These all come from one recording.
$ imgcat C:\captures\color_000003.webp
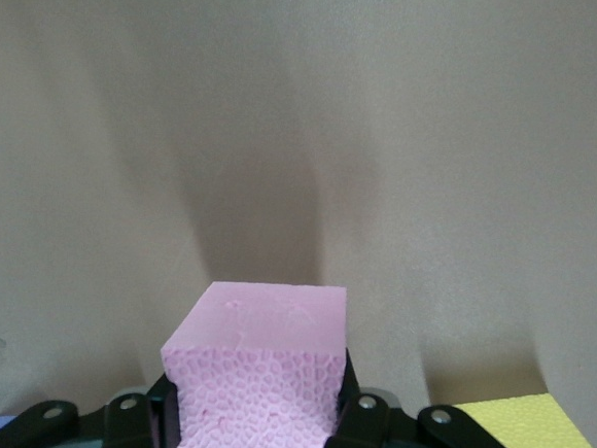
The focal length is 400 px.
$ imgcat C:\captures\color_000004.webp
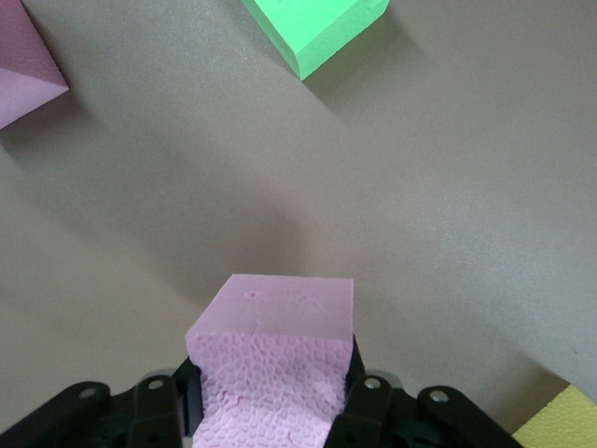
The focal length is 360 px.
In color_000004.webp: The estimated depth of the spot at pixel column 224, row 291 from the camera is 15.6 centimetres.
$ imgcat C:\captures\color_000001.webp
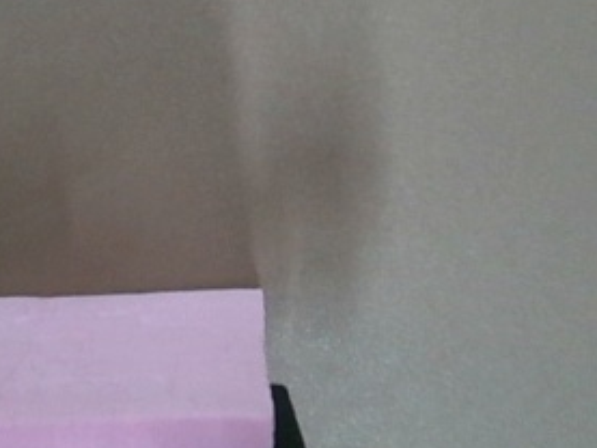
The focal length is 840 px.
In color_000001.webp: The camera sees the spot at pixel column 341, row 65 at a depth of 17.3 centimetres.
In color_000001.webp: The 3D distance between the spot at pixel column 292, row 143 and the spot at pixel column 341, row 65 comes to 1.9 centimetres.
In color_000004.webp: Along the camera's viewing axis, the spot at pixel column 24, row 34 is 20.4 centimetres out.
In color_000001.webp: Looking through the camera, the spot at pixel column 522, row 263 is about 18.7 centimetres away.
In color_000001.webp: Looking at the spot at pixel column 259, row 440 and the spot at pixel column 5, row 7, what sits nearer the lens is the spot at pixel column 259, row 440.
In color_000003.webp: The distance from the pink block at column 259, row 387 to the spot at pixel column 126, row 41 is 19.9 centimetres.
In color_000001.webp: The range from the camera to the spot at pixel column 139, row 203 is 17.4 centimetres.
